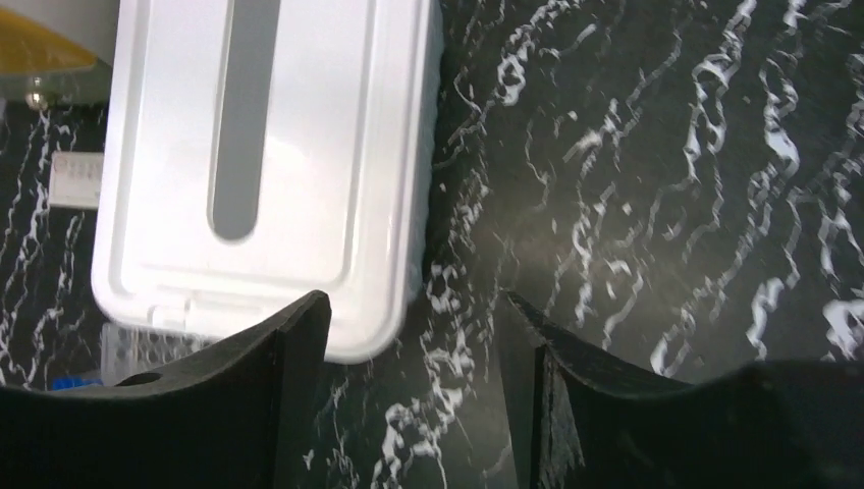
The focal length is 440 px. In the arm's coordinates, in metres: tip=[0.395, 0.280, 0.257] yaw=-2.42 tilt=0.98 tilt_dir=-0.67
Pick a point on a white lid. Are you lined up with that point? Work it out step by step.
White lid: at (184, 280)
Where the gripper would land if lowered vertically: (492, 292)
Error right in the image ≈ -0.168 m
Error up in the image ≈ 0.011 m
Image right, in the arm's axes = (cos(yaw), sin(yaw)) = (cos(-2.42), sin(-2.42)) = (-0.751, -0.661)
Image up, in the arm's axes = (-sin(yaw), cos(yaw)) = (0.661, -0.751)
Move = error right × image right + error up × image up = -0.168 × (-0.751, -0.661) + 0.011 × (0.661, -0.751) = (0.133, 0.103) m
New position = tip + move = (0.395, 0.280) + (0.133, 0.103) = (0.528, 0.383) m
Distance to move = √(0.133² + 0.103²) = 0.168 m
Lined up (within 0.02 m)? 0.168 ≥ 0.02, so no
